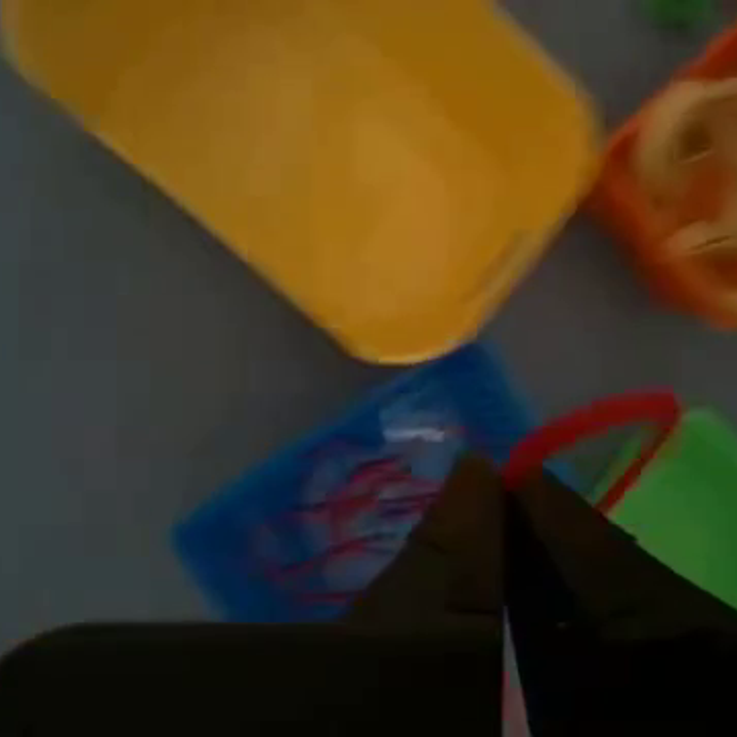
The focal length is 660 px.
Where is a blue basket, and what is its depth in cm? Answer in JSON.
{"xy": [261, 561], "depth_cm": 32.0}
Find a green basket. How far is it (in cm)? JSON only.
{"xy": [715, 512], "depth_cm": 38.3}
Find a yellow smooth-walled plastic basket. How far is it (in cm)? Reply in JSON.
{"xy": [365, 132], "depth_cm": 34.0}
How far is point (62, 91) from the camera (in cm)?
25.1
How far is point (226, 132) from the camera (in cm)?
32.4
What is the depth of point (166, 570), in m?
0.318
